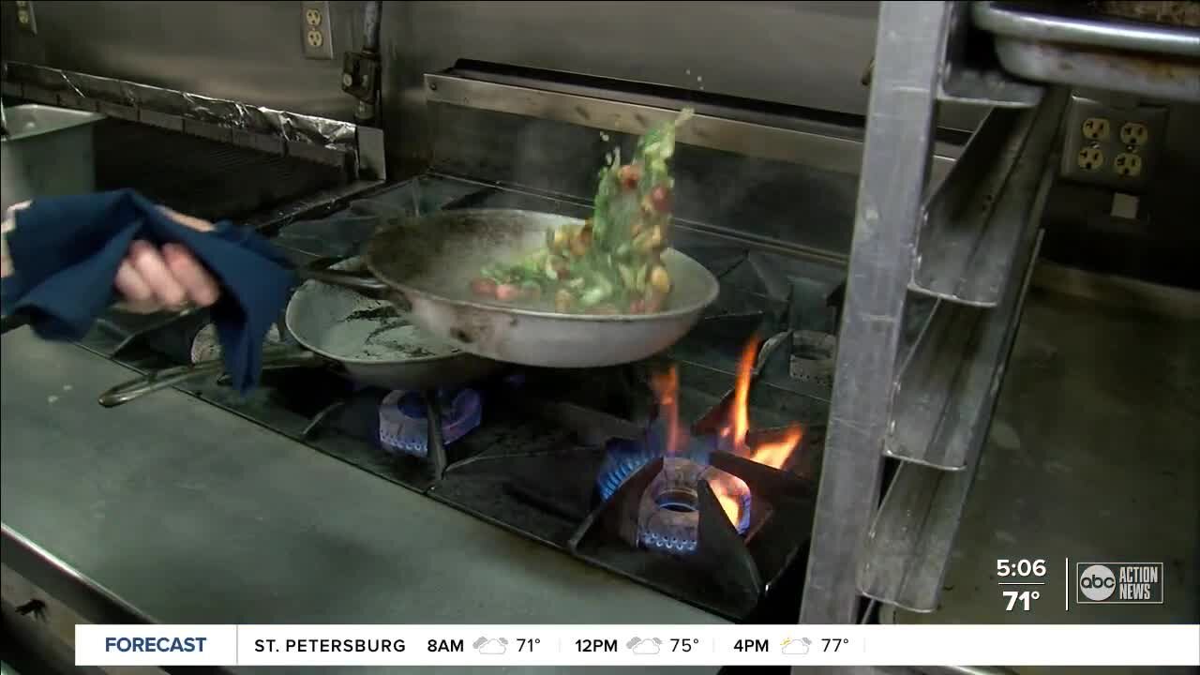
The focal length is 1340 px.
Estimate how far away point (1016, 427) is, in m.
1.191
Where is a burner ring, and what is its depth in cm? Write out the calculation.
Position in the image: (684, 504)
Opposite edges: (637, 530), (736, 477)
Apparent span = √((736 − 637)² + (530 − 477)²) = 112 px
Actual span ≈ 9.6 cm
Depth = focal length × actual span / apparent span = 1340 × 9.6 / 112 = 114.9 cm
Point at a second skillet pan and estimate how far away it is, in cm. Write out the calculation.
Position in the image: (341, 345)
Opposite edges: (99, 398), (496, 363)
Apparent span = √((496 − 99)² + (398 − 363)²) = 399 px
Actual span ≈ 39.7 cm
Depth = focal length × actual span / apparent span = 1340 × 39.7 / 399 = 133.3 cm
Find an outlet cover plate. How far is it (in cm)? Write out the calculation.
Position in the image: (1111, 143)
Opposite edges: (1063, 141), (1162, 144)
Apparent span = √((1162 − 1063)² + (144 − 141)²) = 99 px
Actual span ≈ 10.4 cm
Depth = focal length × actual span / apparent span = 1340 × 10.4 / 99 = 140.8 cm
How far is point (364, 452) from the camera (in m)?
1.239
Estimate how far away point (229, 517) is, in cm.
115.7
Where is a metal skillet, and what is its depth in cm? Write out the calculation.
Position in the image: (505, 328)
Opposite edges: (315, 274), (689, 328)
Apparent span = √((689 − 315)² + (328 − 274)²) = 378 px
Actual span ≈ 32.4 cm
Depth = focal length × actual span / apparent span = 1340 × 32.4 / 378 = 114.9 cm
